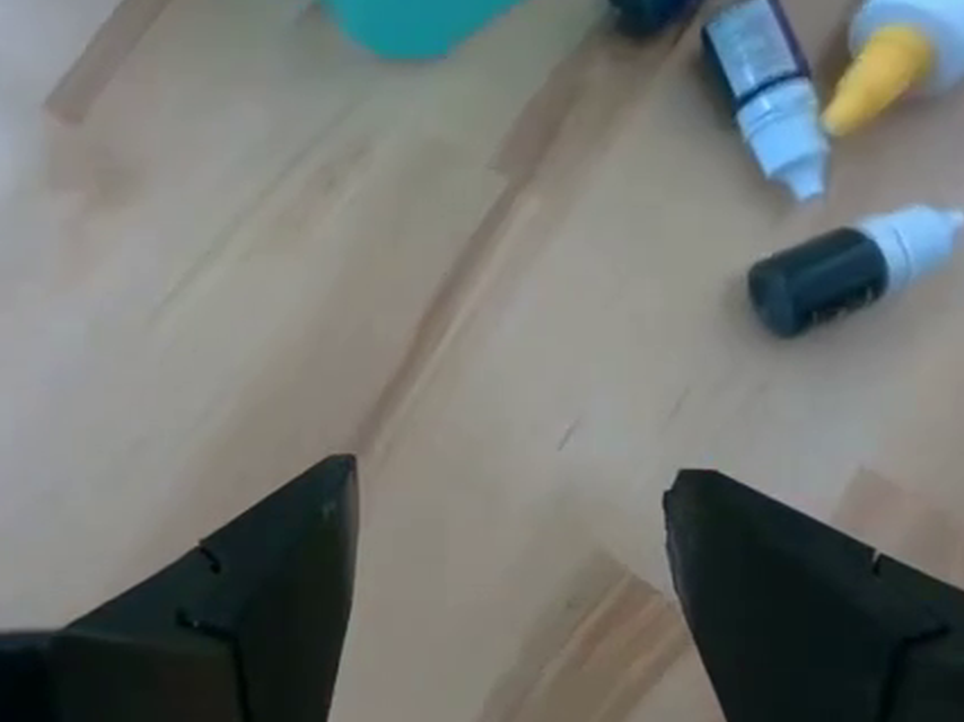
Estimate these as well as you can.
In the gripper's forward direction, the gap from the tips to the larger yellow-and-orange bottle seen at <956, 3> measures 7.2 centimetres.
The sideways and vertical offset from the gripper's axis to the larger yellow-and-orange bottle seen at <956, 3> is 9.5 centimetres right and 7.5 centimetres up.
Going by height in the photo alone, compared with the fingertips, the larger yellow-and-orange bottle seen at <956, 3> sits higher.
